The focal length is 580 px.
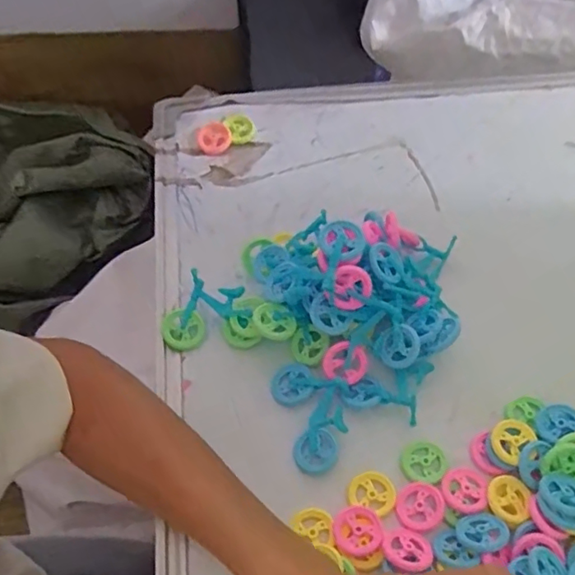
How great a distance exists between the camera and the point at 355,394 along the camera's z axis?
380 mm

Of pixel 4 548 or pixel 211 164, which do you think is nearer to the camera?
pixel 4 548

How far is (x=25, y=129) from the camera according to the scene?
1071 mm

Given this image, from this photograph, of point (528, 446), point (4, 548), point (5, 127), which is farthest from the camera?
point (5, 127)

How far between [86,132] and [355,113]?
61.2 centimetres

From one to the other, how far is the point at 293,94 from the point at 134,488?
1.331 feet

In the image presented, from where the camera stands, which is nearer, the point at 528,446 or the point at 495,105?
the point at 528,446

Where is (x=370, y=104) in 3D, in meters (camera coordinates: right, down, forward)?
(0.079, -0.168, 0.570)

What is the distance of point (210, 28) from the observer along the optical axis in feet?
4.204

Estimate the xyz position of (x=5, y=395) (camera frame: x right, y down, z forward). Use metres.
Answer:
(-0.142, 0.056, 0.291)

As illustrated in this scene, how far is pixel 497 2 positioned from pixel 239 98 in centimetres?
28.9

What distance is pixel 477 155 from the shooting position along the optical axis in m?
0.528

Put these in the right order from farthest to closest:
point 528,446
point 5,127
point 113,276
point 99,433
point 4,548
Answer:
point 5,127, point 113,276, point 4,548, point 528,446, point 99,433

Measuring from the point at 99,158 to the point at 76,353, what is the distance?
651 mm

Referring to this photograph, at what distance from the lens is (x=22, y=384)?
0.301 metres

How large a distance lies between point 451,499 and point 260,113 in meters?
0.386

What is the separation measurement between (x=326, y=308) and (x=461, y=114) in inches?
11.23

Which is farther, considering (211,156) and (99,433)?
(211,156)

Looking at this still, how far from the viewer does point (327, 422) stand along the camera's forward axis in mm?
365

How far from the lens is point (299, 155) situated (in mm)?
522

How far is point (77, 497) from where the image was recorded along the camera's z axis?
705 millimetres

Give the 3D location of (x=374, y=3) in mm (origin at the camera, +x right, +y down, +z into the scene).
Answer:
(101, -317, 709)

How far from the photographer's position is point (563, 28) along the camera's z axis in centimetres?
60.8
